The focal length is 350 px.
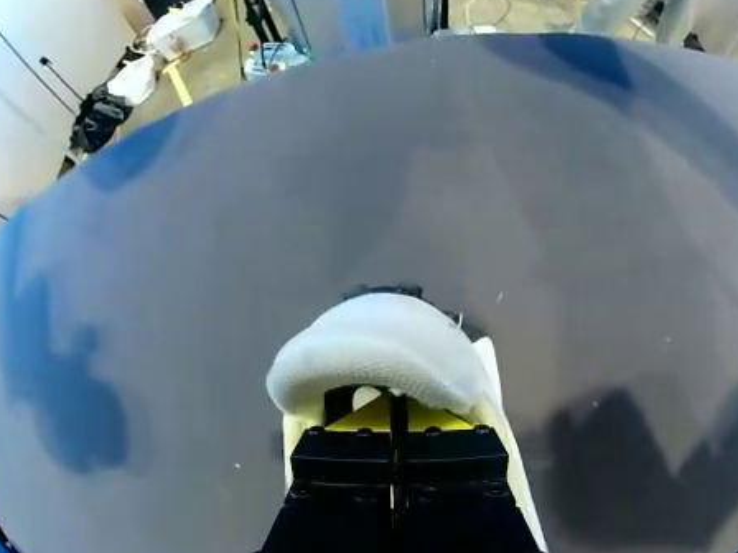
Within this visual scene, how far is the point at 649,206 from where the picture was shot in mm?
176

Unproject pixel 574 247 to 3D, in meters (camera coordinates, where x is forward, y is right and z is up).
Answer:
(0.180, 0.121, 0.016)

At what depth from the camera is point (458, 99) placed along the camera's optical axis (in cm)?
22.3

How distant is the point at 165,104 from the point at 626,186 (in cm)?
201.5

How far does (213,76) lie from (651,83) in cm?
184.9

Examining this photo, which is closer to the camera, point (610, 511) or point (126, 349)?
point (610, 511)

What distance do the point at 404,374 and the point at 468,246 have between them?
0.466ft

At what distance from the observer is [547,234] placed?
0.608 feet

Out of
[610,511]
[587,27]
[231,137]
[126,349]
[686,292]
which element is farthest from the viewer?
[587,27]

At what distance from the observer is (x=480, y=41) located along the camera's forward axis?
239 mm

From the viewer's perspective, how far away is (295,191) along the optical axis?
22.3 centimetres

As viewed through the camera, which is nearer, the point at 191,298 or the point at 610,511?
the point at 610,511

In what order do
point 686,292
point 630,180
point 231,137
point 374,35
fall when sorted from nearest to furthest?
point 686,292
point 630,180
point 231,137
point 374,35

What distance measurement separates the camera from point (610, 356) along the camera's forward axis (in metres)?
0.159

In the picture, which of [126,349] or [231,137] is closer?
[126,349]

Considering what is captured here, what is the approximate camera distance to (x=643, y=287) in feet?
0.540

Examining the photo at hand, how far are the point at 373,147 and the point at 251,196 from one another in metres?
0.090

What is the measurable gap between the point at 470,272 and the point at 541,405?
8.4 centimetres

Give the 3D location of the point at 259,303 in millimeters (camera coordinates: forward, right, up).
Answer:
(205, -67, -17)

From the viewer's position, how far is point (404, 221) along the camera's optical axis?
7.99 inches

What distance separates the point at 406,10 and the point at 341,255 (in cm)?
53.6

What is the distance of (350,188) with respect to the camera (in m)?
0.216

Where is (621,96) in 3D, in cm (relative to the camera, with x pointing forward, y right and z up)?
(20.3, 20.7, 14.9)
